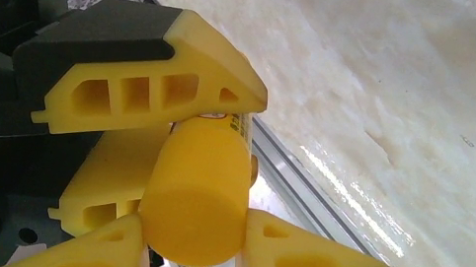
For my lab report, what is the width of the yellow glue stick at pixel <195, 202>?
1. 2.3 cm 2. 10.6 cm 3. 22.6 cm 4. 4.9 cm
1. 2.3 cm
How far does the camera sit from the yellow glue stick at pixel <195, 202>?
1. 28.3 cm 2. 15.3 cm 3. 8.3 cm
3. 8.3 cm
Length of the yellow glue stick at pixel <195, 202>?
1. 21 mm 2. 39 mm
2. 39 mm
